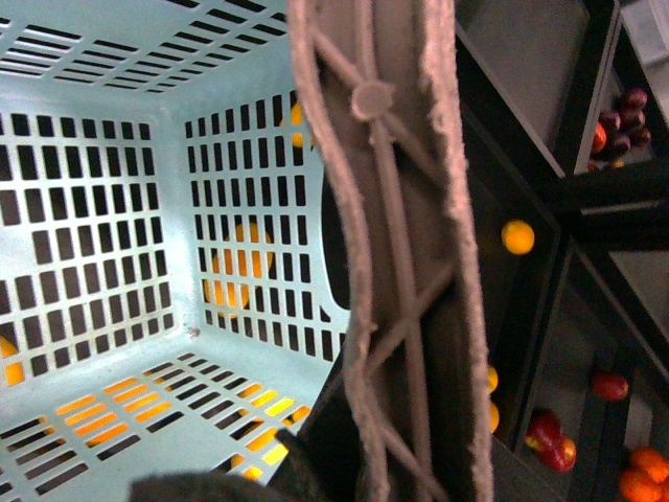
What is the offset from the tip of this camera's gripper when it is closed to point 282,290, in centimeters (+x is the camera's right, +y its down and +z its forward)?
(-4.8, 0.6, 20.3)

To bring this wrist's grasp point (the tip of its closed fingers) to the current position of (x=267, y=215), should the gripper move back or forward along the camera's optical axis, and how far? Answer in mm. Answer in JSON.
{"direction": "forward", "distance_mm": 198}

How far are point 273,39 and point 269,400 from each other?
0.742ft

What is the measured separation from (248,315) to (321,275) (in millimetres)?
84

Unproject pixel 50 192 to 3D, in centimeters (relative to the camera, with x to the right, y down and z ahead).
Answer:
(-18.6, -4.1, 27.1)

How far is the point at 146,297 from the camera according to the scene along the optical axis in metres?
0.329

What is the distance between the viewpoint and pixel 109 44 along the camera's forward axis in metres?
0.300

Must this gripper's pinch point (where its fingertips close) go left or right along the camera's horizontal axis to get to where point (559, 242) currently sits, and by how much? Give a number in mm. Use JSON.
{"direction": "right", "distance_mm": 522}

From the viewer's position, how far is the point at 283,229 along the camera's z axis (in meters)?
0.295

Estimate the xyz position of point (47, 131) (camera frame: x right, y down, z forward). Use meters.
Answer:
(-0.185, -0.081, 0.267)

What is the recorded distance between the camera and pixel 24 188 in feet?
0.855

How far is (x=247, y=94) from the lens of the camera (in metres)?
0.279

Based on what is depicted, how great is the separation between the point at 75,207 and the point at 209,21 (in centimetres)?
16.2

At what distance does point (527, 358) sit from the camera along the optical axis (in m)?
0.883

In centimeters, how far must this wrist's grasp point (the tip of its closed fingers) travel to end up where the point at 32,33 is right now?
21.5

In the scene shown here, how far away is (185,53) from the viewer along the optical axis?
0.766 ft

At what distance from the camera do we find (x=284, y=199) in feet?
0.955

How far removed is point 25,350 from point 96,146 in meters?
0.144

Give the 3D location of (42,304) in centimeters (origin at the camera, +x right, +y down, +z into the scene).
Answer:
(-19.4, 3.2, 27.5)

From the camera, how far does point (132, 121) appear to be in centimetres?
30.3

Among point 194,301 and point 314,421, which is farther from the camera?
point 194,301

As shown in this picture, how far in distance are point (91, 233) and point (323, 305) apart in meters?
0.172

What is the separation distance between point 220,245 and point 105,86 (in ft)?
0.430

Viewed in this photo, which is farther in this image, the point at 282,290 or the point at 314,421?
the point at 282,290

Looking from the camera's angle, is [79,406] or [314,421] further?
[79,406]
